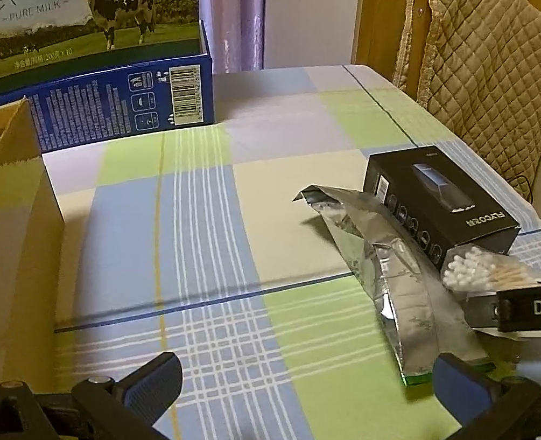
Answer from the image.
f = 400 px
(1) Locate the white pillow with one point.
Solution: I can't see the white pillow here.
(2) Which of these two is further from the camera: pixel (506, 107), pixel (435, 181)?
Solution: Pixel (506, 107).
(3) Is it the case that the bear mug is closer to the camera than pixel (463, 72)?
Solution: I can't tell, because I don't see any bear mug.
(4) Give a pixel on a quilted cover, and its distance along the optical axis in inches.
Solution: (486, 75), 26 inches
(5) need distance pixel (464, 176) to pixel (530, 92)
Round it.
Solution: 23 inches.
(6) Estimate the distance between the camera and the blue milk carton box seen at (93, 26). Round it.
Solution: 15 inches.
